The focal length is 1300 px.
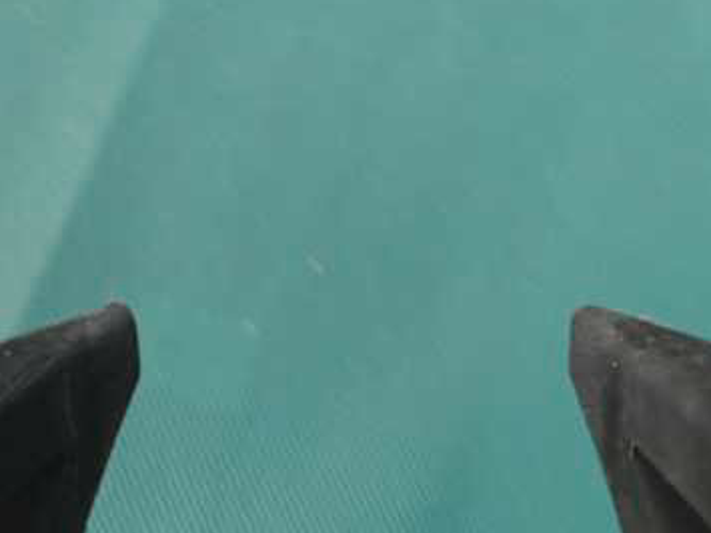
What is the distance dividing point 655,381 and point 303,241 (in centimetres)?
15.2

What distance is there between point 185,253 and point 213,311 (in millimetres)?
14

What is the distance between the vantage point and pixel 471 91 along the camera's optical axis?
0.948ft

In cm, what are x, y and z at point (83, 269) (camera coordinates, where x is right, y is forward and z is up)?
(-5.4, 25.8, -0.1)

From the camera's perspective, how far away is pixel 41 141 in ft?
0.875

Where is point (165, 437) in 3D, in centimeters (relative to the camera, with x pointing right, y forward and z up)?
(-3.6, 24.9, -3.3)

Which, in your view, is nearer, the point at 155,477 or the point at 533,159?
the point at 155,477

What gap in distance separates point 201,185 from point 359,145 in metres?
0.035

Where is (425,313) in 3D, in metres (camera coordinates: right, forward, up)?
(0.014, 0.268, -0.010)

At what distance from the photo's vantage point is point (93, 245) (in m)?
0.260

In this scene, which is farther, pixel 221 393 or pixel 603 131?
pixel 603 131

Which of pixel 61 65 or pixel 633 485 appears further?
pixel 61 65

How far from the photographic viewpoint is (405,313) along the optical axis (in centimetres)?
26.7

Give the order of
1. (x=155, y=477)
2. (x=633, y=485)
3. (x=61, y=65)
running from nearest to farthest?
(x=633, y=485) → (x=155, y=477) → (x=61, y=65)

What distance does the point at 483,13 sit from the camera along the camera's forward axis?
0.297 m

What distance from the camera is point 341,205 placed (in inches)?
10.76

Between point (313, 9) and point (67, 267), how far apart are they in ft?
0.266

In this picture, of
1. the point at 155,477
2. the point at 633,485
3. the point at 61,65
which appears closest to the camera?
the point at 633,485

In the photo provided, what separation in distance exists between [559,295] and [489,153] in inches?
1.38

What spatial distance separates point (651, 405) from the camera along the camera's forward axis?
124 mm

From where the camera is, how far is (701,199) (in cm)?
28.9

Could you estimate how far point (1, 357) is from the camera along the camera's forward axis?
127mm
